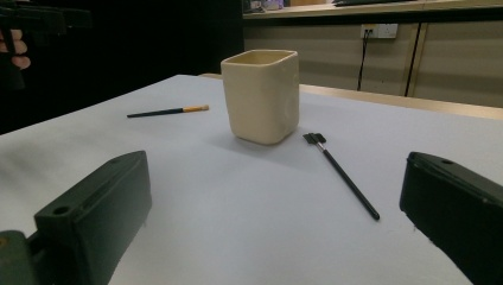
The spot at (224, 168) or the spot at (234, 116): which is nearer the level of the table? The spot at (224, 168).
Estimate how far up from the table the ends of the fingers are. Approx. 11.8 centimetres.
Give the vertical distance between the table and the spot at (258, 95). Approx. 7.6 centimetres.
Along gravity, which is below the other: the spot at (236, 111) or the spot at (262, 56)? The spot at (236, 111).
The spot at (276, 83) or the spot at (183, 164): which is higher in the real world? The spot at (276, 83).
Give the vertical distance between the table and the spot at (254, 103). Approx. 6.5 centimetres.
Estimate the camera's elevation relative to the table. Approx. 18.1 centimetres.
